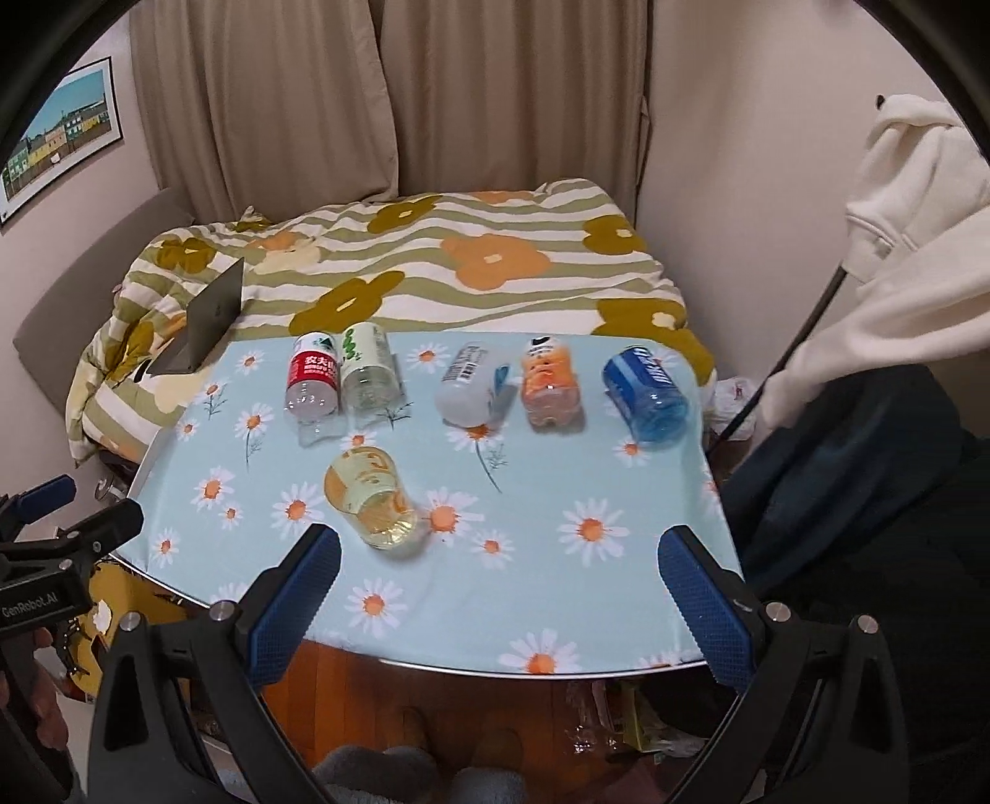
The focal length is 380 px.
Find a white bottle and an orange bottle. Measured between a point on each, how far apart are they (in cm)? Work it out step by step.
White bottle: at (472, 383), depth ~ 36.5 cm
Orange bottle: at (551, 394), depth ~ 36.3 cm
Offset across the image ~ 7.7 cm
Depth offset = 36.5 - 36.3 = 0.2 cm
Distance = sqrt(offset across the image**2 + depth offset**2) = sqrt(7.7**2 + 0.2**2) = 7.7 cm
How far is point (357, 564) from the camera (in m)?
0.312
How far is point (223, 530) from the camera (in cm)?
32.5
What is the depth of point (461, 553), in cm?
32.1
